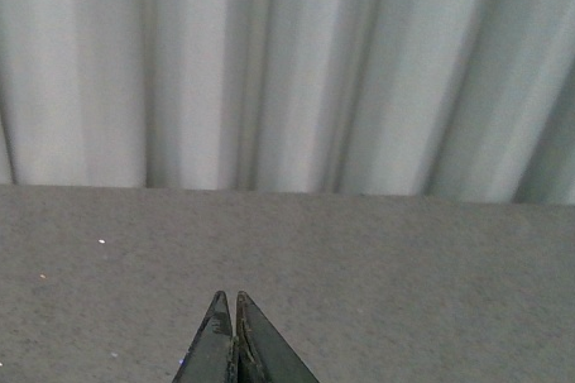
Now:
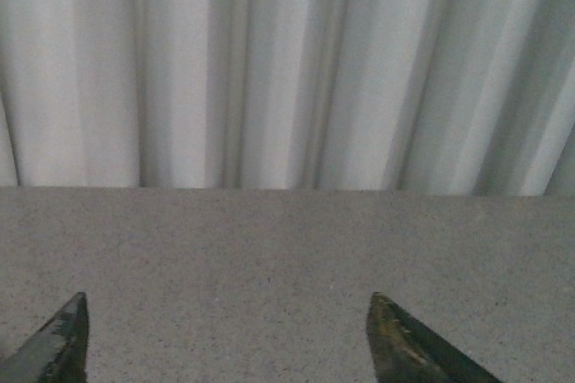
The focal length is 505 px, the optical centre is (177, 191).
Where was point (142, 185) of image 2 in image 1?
[148, 185]
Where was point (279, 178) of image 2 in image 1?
[299, 180]
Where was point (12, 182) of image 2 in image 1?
[6, 179]
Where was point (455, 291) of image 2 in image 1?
[501, 318]
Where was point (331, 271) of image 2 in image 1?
[360, 291]
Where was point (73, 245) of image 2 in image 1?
[72, 256]
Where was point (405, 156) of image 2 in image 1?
[437, 158]
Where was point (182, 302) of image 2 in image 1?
[192, 327]
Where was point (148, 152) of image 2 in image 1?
[155, 149]
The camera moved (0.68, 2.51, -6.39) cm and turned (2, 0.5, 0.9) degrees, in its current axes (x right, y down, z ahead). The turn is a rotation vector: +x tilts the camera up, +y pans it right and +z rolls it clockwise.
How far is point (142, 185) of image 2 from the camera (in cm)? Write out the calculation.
Same point in image 1: (148, 185)
Lens distortion: small
With the camera's turn undone = (148, 185) rotated by (-2, -0.5, -0.9) degrees = (144, 203)
Disparity in y = 203 − 185 = 18 px
Pixels from centre = 203 − 191 = 12 px
Depth = (focal length × move down − pixels from centre × move ahead) ÷ disparity = (505 × 2.51 − 12 × (-6.39)) ÷ 18 = (1267.55 − (-76.68)) ÷ 18 = 1344.23 ÷ 18 = 74.7 cm
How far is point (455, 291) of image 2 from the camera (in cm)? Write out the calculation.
Same point in image 1: (501, 318)
Lens distortion: small
With the camera's turn undone = (501, 318) rotated by (-2, -0.5, -0.9) degrees = (500, 331)
Disparity in x = 500 − 455 = 45 px
Pixels from centre = 500 − 177 = 323 px
Depth = (focal length × move right − pixels from centre × move ahead) ÷ disparity = (505 × 0.68 − 323 × (-6.39)) ÷ 45 = (343.4 − (-2063.97)) ÷ 45 = 2407.37 ÷ 45 = 53.5 cm
